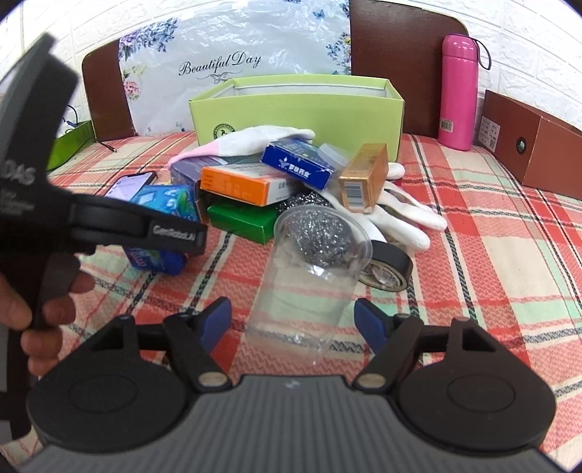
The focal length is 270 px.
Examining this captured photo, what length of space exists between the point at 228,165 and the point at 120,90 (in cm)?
49.7

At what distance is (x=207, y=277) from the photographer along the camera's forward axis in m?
0.20

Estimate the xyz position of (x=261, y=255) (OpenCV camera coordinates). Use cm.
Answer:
(-2.5, 1.4, 22.0)

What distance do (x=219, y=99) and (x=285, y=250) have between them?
25.6 cm

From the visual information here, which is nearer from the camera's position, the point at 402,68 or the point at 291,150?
the point at 291,150

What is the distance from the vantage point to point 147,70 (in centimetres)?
43.0

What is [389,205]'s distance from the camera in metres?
0.22

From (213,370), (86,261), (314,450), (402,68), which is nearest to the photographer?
(314,450)

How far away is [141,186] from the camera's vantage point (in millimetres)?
312

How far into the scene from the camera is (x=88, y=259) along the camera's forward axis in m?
0.22

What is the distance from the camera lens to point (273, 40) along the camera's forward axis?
1.234 feet

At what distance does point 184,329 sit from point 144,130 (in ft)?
2.02

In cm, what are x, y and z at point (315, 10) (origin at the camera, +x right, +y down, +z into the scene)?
(3.8, -37.6, 33.0)

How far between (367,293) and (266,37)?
1.445 feet

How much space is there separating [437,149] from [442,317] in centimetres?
30.2

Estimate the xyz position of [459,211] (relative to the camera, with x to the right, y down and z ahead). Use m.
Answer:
(0.185, -0.029, 0.258)

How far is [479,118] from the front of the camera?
15.50 inches

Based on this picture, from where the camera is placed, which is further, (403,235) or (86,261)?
(86,261)

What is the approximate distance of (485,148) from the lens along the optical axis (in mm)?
386

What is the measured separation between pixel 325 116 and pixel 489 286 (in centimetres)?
25.6

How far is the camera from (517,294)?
169mm

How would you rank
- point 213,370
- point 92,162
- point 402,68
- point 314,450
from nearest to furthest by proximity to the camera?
point 314,450, point 213,370, point 402,68, point 92,162

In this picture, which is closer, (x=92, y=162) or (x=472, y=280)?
(x=472, y=280)
